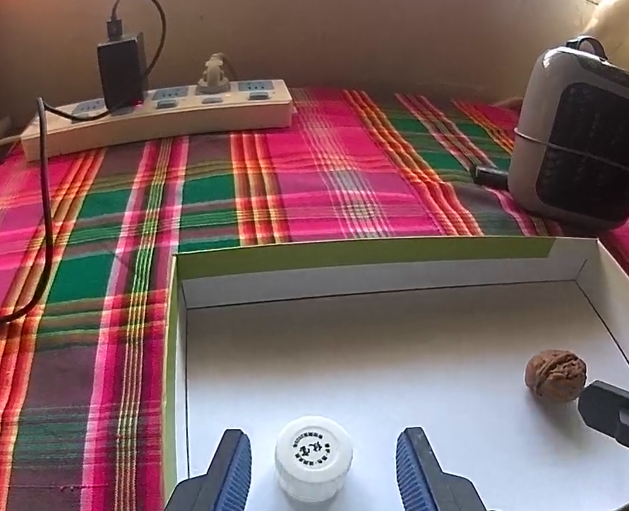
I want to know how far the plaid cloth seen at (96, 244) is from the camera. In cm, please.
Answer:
Roughly 24.0 cm.
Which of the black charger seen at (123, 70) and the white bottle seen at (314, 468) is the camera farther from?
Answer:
The black charger.
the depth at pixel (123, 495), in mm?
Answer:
Roughly 132 mm.
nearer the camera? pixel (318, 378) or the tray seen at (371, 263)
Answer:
Pixel (318, 378).
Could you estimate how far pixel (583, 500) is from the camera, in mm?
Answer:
Roughly 135 mm.
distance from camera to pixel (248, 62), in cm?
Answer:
Roughly 48.4 cm.
